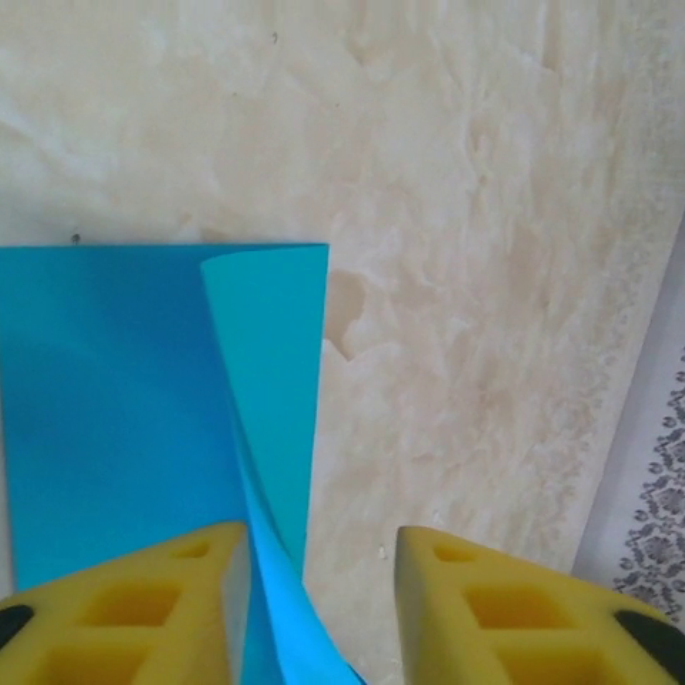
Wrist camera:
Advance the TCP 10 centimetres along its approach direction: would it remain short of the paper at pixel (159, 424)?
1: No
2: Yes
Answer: 1
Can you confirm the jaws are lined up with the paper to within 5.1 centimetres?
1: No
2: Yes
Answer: 2
